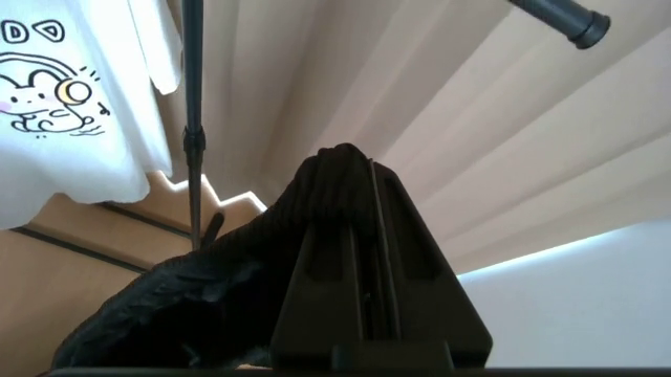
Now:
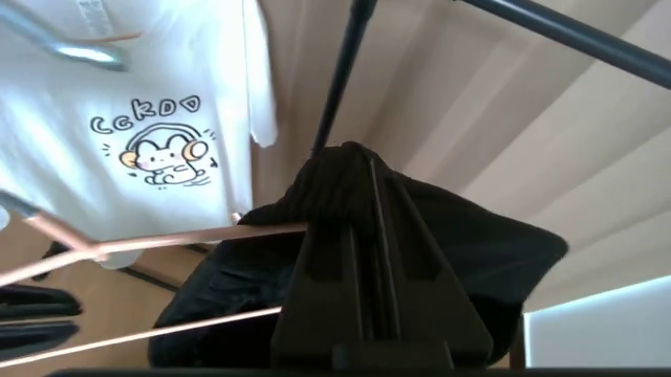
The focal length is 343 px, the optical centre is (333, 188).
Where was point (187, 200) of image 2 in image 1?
[79, 152]
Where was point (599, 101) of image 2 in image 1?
[516, 56]
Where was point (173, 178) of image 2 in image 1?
[52, 125]
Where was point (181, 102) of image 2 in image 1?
[35, 26]
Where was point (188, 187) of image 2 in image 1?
[76, 137]
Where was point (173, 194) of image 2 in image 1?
[58, 144]
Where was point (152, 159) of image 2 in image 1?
[14, 100]
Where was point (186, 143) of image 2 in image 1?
[57, 83]
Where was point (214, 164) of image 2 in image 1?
[105, 111]
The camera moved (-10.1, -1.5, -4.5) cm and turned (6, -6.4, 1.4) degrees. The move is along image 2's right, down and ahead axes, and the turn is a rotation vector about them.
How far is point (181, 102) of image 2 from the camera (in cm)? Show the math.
Same point in image 1: (35, 26)
Lens distortion: small
With the camera's turn undone = (35, 26) rotated by (-6, 6.4, -1.4) degrees = (103, 85)
Disparity in x = 103 - 181 = -78 px
Pixels from centre = 103 - 333 = -230 px
Depth = (focal length · move right - pixels from centre · move ahead) / disparity = (343 · (-10.1) - (-230) · (-4.5)) / (-78) = (-3464.3 - 1035) / (-78) = -4499.3 / (-78) = 57.7 cm
